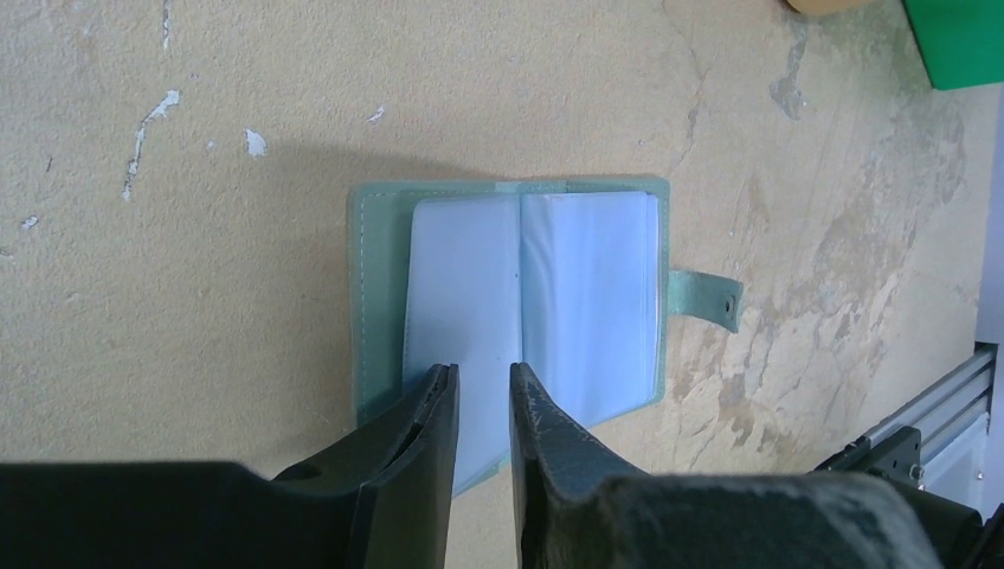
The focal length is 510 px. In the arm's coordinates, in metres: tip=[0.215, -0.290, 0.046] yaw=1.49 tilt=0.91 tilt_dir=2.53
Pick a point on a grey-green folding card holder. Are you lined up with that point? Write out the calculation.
Grey-green folding card holder: pixel (699, 295)
Spot straight below the gripper: (431, 353)
Error right in the image: about 0.124 m
Error up in the image: about 0.016 m
Image right, in the arm's axes = (cos(yaw), sin(yaw)) = (cos(1.49), sin(1.49)) = (0.081, 0.997)
Image up, in the arm's axes = (-sin(yaw), cos(yaw)) = (-0.997, 0.081)
Move = error right * image right + error up * image up = 0.124 * (0.081, 0.997) + 0.016 * (-0.997, 0.081) = (-0.006, 0.125) m
New position = tip + move = (0.215, -0.290) + (-0.006, 0.125) = (0.209, -0.165) m
Length of the move = sqrt((-0.006)^2 + 0.125^2) = 0.125 m
Lined up (within 0.02 m)? 0.125 >= 0.02, so no
